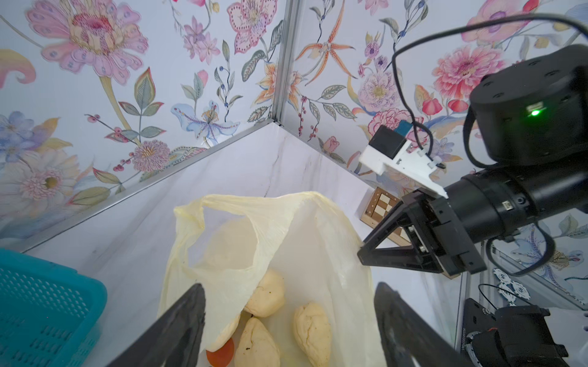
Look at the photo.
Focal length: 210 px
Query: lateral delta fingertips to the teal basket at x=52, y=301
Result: left 35 cm
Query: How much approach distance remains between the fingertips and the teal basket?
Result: 13 cm
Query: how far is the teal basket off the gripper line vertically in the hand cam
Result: down 20 cm
